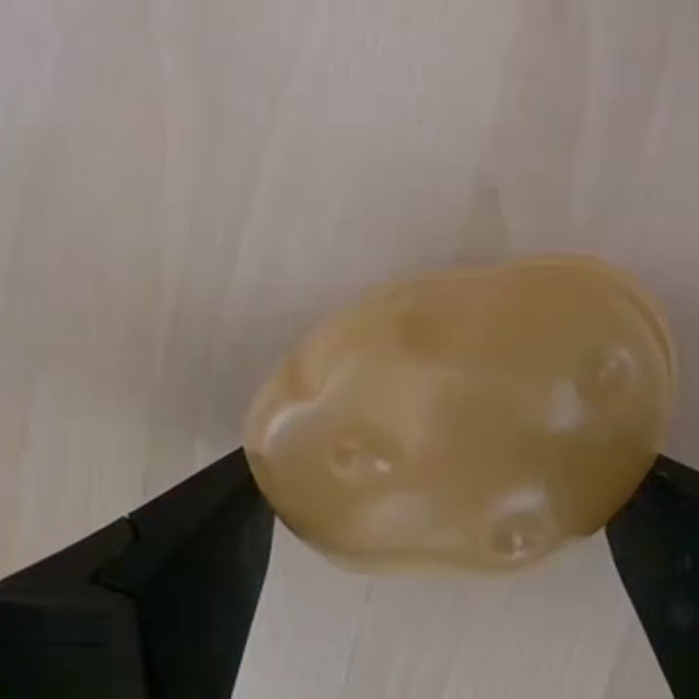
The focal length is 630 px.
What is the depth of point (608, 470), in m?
0.08
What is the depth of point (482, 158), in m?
0.10
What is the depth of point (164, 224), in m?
0.10
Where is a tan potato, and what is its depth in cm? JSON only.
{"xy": [457, 418], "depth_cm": 8.1}
